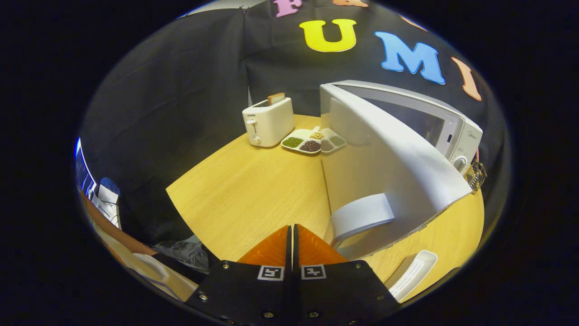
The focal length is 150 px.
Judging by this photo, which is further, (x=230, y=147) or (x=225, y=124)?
(x=225, y=124)

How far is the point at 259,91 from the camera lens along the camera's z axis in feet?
2.74

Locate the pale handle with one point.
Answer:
(362, 216)

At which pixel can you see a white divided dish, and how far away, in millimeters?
(312, 141), 518 millimeters

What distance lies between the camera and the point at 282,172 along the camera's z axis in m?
0.42

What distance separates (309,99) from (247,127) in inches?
17.53

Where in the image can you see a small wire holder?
[477, 174]

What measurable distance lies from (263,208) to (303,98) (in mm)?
707

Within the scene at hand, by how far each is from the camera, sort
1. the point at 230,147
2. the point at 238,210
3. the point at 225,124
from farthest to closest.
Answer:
1. the point at 225,124
2. the point at 230,147
3. the point at 238,210

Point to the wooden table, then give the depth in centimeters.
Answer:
(249, 190), 37.5 centimeters

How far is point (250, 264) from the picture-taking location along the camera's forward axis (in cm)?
6.7

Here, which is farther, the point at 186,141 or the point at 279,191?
the point at 186,141

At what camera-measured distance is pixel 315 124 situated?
0.67 meters

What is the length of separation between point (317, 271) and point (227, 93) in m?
0.99

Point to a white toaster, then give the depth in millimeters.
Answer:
(269, 122), 461 millimeters

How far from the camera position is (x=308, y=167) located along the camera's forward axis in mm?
416

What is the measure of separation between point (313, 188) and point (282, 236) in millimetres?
246

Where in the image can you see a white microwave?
[454,129]

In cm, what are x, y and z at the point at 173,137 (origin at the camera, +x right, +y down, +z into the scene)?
(-63.4, -18.8, 57.0)

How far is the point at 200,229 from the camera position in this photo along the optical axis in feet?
0.93

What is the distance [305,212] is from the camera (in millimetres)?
305

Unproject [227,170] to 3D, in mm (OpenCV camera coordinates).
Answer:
(-217, 5, 453)

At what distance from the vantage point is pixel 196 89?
555 mm
